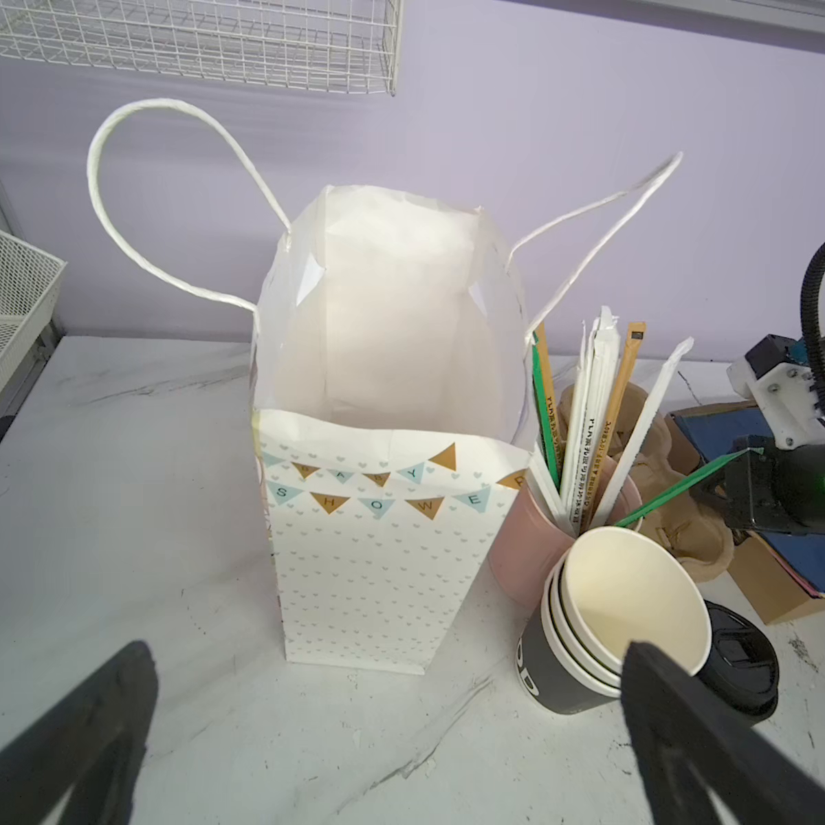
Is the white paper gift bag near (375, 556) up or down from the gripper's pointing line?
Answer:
Down.
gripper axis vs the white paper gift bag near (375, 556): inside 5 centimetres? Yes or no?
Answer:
No.
